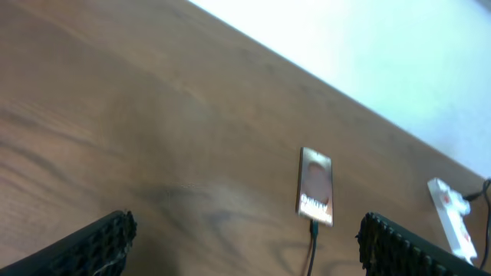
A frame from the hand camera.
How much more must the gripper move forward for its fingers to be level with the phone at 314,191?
32.4 cm more.
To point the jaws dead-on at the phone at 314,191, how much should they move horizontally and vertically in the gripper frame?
It's 13.2 cm right and 23.7 cm down.
